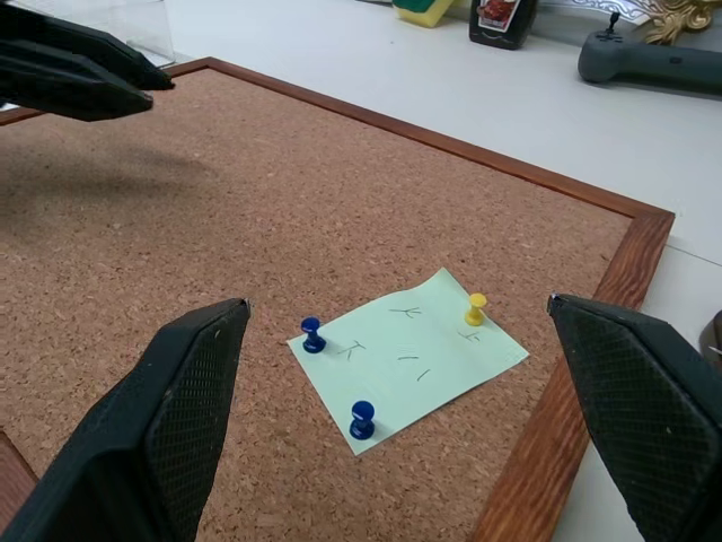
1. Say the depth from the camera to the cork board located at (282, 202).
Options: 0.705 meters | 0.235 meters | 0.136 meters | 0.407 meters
0.235 meters
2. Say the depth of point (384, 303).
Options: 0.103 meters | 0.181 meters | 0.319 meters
0.181 meters
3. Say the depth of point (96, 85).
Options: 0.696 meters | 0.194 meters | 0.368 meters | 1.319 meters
0.194 meters
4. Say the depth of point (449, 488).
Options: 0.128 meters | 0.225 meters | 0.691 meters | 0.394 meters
0.128 meters
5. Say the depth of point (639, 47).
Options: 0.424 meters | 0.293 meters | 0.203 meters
0.424 meters
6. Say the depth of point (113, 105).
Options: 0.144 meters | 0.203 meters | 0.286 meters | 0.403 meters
0.203 meters
